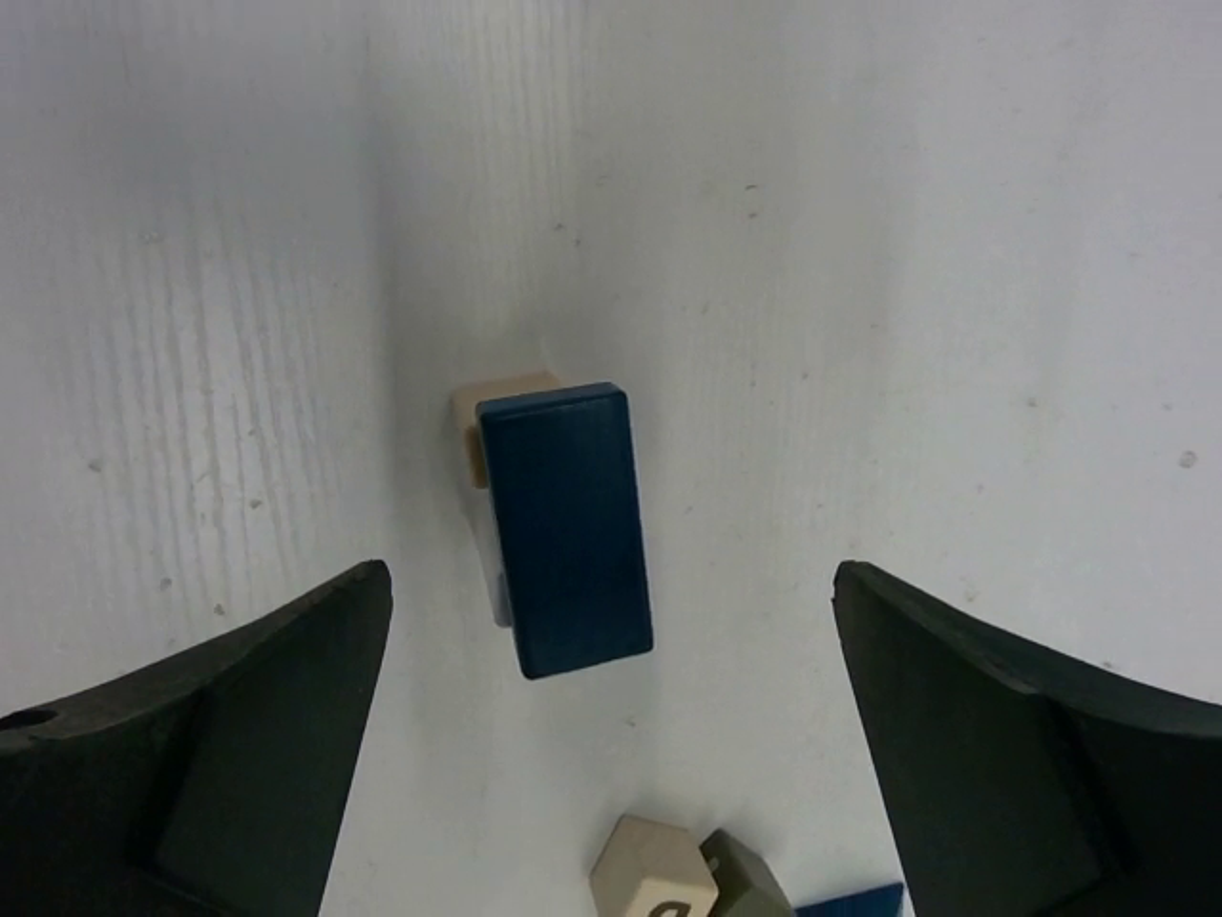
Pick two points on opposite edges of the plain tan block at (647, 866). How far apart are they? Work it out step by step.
True span ≈ 3.8 cm
Opposite edges: (594, 866), (705, 866)
Apparent span = 705 - 594 = 111 px
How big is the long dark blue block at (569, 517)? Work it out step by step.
True span ≈ 5.9 cm
Opposite edges: (549, 392), (594, 664)
Apparent span = sqrt((594 - 549)^2 + (664 - 392)^2) = 276 px
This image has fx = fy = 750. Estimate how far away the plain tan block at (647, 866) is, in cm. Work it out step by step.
Distance = focal length * true span / apparent span = 750 * 3.8 / 111 = 25.7 cm
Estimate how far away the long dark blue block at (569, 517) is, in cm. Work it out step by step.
Distance = focal length * true span / apparent span = 750 * 5.9 / 276 = 16.0 cm
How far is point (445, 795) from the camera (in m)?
0.242
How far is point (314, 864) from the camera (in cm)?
10.9
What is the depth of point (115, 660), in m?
0.205
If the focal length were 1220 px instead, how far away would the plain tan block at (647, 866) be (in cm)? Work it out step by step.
Distance = focal length * true span / apparent span = 1220 * 3.8 / 111 = 41.8 cm
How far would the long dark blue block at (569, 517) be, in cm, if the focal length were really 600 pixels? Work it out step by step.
Distance = focal length * true span / apparent span = 600 * 5.9 / 276 = 12.8 cm
